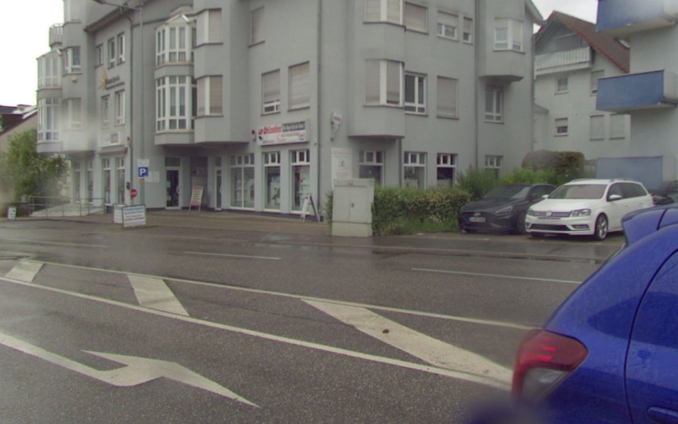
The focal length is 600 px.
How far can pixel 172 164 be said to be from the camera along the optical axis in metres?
29.3

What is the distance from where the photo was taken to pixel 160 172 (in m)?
28.7

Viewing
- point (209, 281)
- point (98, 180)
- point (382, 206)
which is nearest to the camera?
point (209, 281)

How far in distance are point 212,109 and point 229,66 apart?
192 cm

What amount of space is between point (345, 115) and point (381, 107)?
141 cm

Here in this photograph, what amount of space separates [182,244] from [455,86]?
15.3 metres

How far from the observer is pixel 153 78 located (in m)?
28.3

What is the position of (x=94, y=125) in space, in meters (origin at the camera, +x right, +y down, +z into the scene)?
(-13.39, -4.60, 32.15)

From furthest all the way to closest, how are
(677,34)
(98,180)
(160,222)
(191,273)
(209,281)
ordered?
(98,180)
(160,222)
(677,34)
(191,273)
(209,281)

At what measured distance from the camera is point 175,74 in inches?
1048

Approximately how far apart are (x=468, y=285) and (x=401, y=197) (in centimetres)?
871

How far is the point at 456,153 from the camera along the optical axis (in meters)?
26.7

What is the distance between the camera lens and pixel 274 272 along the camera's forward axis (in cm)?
1044

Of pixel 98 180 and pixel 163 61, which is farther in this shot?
pixel 98 180

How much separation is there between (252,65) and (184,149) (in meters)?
6.48

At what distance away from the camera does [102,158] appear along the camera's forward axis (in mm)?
31392

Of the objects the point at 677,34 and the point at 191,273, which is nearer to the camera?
the point at 191,273

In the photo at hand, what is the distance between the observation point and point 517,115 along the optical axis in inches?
1163

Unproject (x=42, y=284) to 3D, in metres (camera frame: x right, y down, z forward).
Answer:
(-4.74, 1.13, 9.46)

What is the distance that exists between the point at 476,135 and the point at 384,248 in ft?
49.3

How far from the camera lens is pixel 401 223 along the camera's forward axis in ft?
55.1

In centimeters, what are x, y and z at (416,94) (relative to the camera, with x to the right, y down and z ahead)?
(325, -479, 2513)
